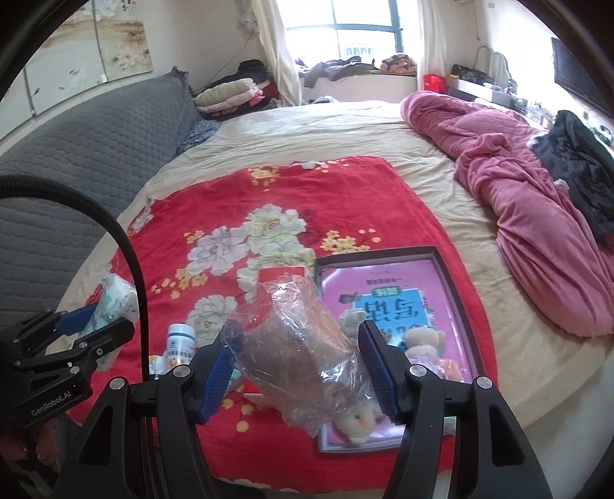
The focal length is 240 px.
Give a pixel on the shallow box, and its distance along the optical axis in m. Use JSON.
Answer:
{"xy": [453, 294], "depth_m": 0.321}

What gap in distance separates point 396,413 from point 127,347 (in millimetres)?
490

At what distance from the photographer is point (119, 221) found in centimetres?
73.9

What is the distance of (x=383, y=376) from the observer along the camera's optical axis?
3.13 inches

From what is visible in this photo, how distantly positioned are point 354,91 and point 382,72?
466mm

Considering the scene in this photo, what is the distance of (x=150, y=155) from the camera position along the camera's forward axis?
1012 millimetres

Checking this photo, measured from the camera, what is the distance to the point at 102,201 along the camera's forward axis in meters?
0.71

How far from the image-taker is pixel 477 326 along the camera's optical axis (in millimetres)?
282

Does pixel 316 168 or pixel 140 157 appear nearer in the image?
pixel 316 168

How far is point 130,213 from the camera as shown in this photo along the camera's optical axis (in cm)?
75.4

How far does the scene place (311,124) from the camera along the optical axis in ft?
3.69

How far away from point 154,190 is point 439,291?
1.06 metres

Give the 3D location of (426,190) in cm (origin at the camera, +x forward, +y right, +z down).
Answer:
(57.3, 34.6, -19.9)

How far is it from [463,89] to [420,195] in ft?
8.77

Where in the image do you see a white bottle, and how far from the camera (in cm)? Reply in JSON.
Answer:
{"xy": [180, 340], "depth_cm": 32.4}

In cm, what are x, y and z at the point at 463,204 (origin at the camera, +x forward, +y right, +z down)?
(51.5, 43.3, -15.7)

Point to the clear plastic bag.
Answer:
[303,346]

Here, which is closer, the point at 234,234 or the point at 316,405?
the point at 316,405

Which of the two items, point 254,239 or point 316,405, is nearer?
point 316,405

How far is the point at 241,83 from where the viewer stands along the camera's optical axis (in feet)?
4.81
